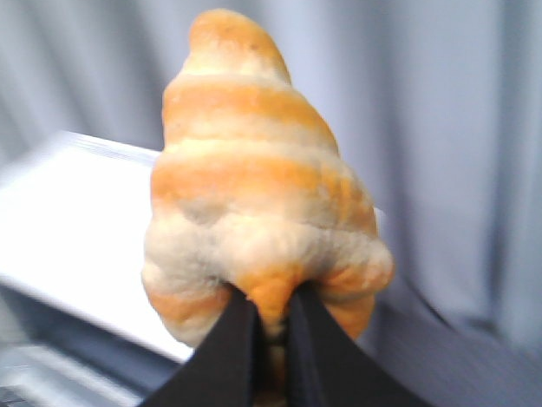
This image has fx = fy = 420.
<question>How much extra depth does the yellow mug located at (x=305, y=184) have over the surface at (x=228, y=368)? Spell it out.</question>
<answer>not found</answer>
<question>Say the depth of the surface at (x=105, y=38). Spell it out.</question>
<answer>twenty inches</answer>
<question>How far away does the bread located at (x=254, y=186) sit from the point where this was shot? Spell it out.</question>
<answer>four inches</answer>
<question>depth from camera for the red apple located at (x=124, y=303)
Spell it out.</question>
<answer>not found</answer>
